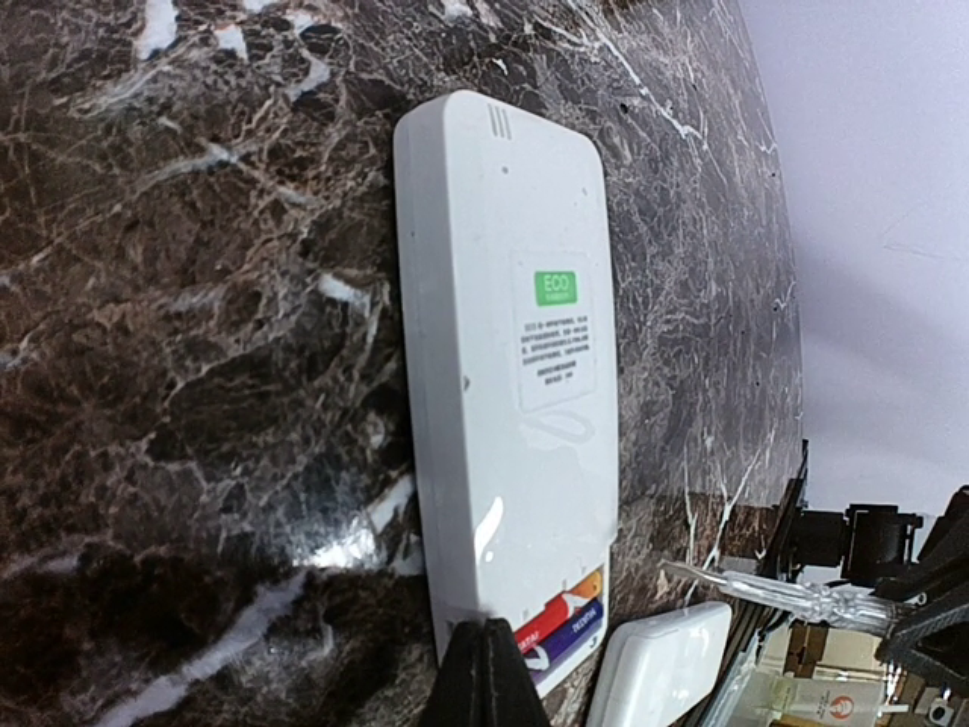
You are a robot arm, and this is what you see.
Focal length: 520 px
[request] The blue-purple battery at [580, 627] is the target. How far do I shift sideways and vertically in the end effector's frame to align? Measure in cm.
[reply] Right: 2.5 cm / down: 2.3 cm
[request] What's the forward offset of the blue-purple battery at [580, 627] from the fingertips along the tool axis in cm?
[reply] 2.0 cm
